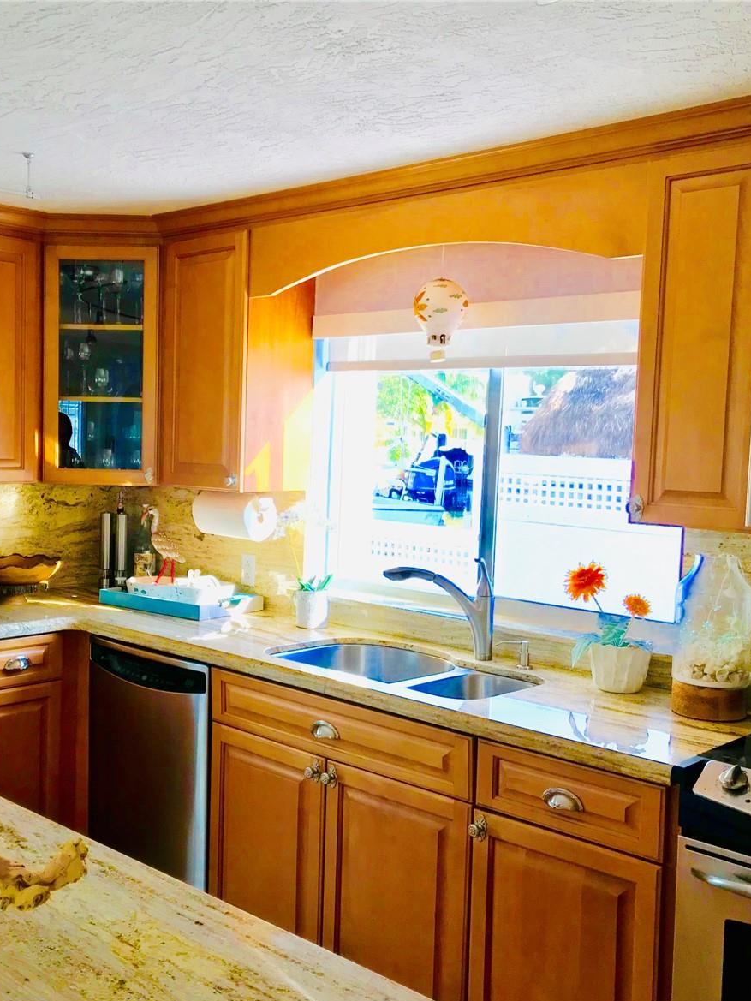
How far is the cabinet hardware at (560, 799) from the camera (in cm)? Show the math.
Endpoints: (541, 798), (582, 802)
Actual span ≈ 8.8 cm
Span in pixels = √((582 − 541)² + (802 − 798)²) = 41 px
Focal length ≈ 1110 px
Depth = focal length × actual span / span in pixels = 1110 × 8.8 / 41 = 238.2 cm
